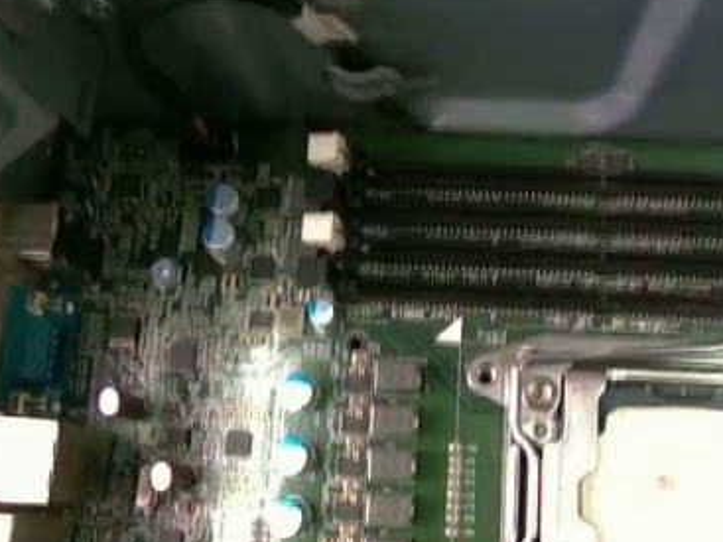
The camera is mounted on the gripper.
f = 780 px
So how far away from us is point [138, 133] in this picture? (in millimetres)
214 mm
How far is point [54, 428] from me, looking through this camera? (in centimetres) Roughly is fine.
17 cm
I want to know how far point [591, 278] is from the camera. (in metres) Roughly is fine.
0.19 m
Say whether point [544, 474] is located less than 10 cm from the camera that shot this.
nope
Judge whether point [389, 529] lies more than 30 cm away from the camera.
nope
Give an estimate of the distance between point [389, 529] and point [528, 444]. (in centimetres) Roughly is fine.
4 cm
